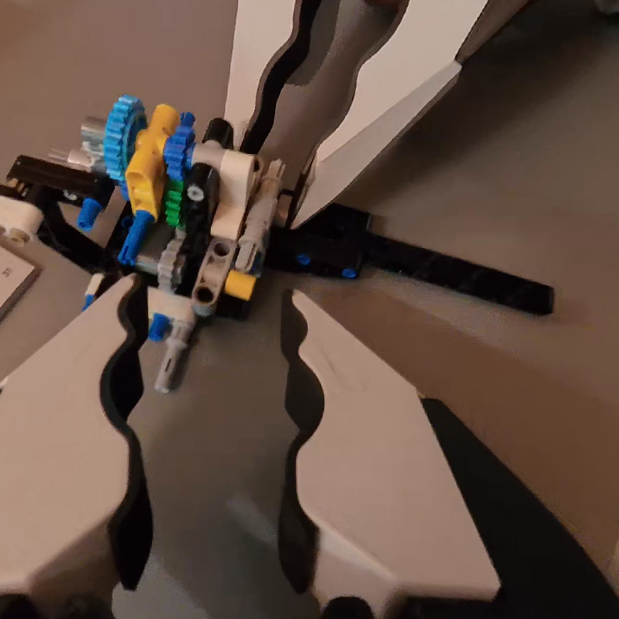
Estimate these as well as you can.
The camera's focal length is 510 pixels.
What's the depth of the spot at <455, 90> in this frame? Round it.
24 centimeters.
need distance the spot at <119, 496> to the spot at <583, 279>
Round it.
roughly 19 centimeters
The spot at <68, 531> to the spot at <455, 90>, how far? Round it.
Straight line: 23 centimeters.
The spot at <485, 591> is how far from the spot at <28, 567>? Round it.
~6 centimeters
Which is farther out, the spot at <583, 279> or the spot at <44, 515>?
I'd go with the spot at <583, 279>.
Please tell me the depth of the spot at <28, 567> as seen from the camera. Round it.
About 6 centimeters from the camera.
